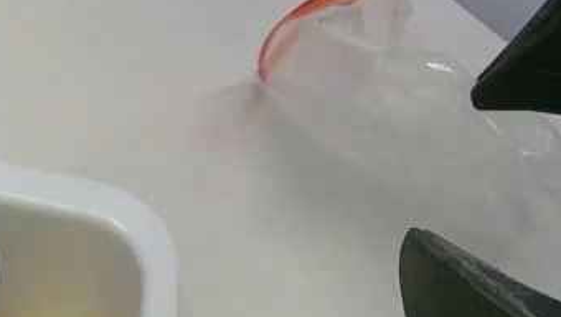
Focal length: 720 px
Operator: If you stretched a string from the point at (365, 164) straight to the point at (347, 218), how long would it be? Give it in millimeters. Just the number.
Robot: 71
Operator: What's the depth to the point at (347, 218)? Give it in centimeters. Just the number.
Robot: 57.7
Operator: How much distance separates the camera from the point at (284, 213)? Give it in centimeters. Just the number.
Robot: 55.7
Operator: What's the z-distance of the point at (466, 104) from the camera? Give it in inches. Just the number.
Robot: 29.4
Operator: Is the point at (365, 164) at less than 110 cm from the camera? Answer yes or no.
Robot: yes
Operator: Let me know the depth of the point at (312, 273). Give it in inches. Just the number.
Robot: 20.7
